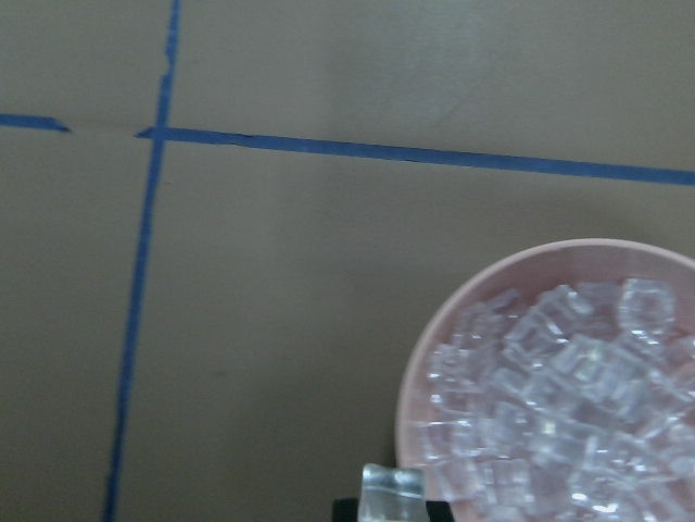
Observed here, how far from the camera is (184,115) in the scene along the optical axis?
0.381m

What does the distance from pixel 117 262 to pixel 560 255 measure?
0.306 m

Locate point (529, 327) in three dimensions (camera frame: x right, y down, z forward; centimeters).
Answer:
(10.5, 4.0, 29.2)

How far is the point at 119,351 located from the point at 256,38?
0.256 m

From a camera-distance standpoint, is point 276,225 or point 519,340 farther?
point 276,225

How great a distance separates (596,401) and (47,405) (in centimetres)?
37.6

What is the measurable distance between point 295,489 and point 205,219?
0.204 meters

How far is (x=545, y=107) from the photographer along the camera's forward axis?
35.5 cm

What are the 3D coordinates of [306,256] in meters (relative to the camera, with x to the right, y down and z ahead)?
(-0.030, -0.002, 0.363)

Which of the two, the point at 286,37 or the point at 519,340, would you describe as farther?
the point at 286,37

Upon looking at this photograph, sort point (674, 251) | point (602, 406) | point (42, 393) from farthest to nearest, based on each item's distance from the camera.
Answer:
point (42, 393) > point (674, 251) > point (602, 406)

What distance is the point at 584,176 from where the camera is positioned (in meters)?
0.349

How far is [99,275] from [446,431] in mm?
273

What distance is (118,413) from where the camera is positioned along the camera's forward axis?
14.42 inches

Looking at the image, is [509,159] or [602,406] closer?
[602,406]

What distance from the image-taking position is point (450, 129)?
361 mm

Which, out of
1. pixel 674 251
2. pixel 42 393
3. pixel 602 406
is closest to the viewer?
pixel 602 406

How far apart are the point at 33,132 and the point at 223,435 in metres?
0.277

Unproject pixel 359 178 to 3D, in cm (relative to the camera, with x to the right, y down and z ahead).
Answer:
(0.8, -5.8, 36.4)

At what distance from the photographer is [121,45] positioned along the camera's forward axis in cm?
39.1

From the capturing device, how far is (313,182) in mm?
367

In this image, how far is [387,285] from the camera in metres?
0.356

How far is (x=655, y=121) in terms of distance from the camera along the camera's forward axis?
347 mm
